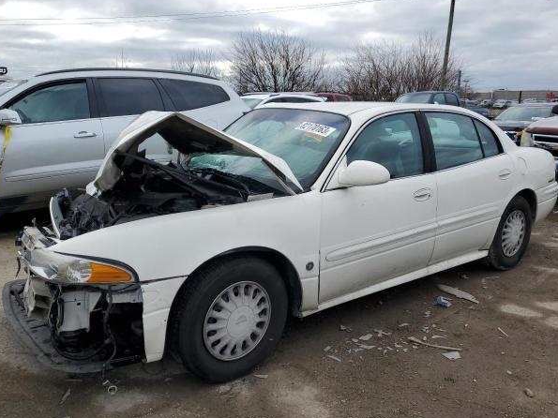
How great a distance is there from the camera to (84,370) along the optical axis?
2573mm

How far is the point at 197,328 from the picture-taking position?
273cm

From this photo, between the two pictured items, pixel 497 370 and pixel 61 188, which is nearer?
pixel 497 370

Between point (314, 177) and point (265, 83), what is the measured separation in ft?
95.5

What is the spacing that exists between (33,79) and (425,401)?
5223 millimetres

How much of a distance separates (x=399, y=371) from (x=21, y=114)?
4798mm

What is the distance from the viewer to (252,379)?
3029 mm

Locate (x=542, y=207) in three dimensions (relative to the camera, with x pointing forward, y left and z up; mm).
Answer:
(5065, -2641, 14)

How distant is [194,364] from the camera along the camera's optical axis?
278 cm

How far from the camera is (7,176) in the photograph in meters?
5.41

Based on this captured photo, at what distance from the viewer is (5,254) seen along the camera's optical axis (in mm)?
5131

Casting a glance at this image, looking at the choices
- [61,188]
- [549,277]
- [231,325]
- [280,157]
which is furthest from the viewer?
[61,188]

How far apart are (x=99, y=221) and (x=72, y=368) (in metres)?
0.83

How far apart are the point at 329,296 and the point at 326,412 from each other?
83 centimetres

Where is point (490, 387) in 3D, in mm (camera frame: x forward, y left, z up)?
(3006, -1260, -1067)

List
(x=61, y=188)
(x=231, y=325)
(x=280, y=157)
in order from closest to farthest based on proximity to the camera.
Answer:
(x=231, y=325)
(x=280, y=157)
(x=61, y=188)

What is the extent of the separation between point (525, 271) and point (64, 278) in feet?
14.2

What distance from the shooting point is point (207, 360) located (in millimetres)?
2825

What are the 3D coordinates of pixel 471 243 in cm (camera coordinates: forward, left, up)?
(435, -166, -30)

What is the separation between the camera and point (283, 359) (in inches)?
129

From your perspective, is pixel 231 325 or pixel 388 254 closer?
pixel 231 325

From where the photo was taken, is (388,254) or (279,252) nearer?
(279,252)

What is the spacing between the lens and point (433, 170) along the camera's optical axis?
155 inches
